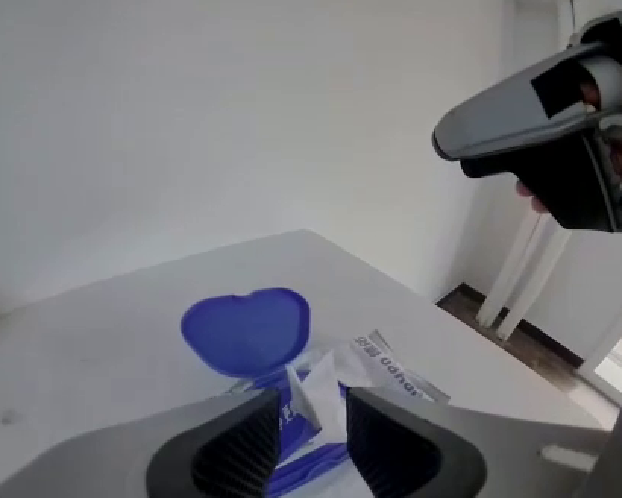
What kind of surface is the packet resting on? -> It is resting on a plain white tabletop next to a white wall.
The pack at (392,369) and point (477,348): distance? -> 13.4 cm
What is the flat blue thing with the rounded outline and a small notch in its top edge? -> It looks like an open blue plastic lid on a packet.
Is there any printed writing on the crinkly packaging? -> Yes, there is lettering printed on the packaging.
